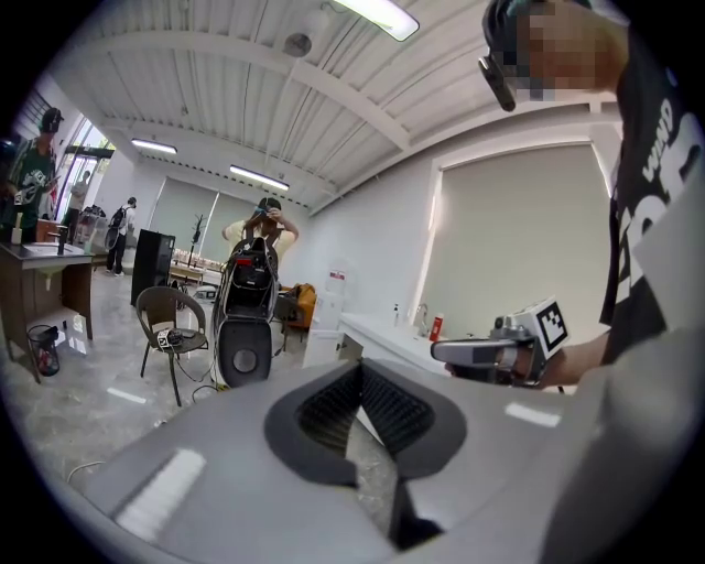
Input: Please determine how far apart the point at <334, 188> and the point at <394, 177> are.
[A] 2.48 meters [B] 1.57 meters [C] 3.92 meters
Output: [B] 1.57 meters
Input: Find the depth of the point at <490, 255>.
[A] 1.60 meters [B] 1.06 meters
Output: [B] 1.06 meters
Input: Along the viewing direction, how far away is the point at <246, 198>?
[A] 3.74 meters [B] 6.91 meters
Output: [A] 3.74 meters
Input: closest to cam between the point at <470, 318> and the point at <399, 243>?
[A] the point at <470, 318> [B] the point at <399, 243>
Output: [A] the point at <470, 318>
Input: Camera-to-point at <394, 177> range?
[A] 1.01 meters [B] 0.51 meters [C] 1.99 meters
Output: [C] 1.99 meters
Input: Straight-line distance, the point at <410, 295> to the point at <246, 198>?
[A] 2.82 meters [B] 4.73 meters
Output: [B] 4.73 meters
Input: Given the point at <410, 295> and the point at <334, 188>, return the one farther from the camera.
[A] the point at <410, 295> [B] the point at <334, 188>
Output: [B] the point at <334, 188>
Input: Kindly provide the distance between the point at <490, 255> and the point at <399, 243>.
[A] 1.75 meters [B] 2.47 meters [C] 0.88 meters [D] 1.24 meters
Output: [C] 0.88 meters
